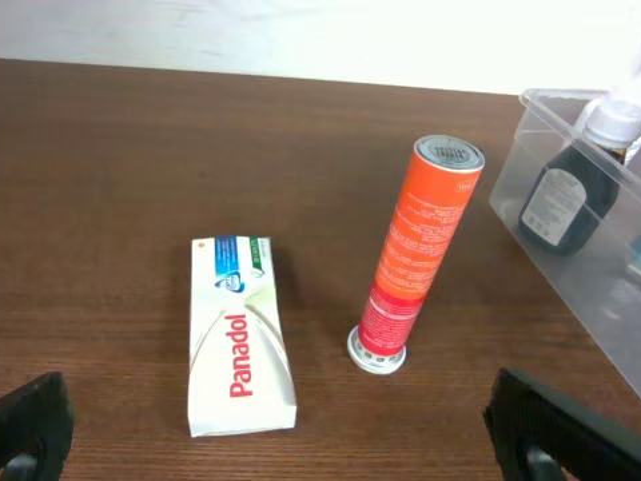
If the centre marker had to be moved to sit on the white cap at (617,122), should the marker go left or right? Right
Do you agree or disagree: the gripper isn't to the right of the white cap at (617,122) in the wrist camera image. Agree
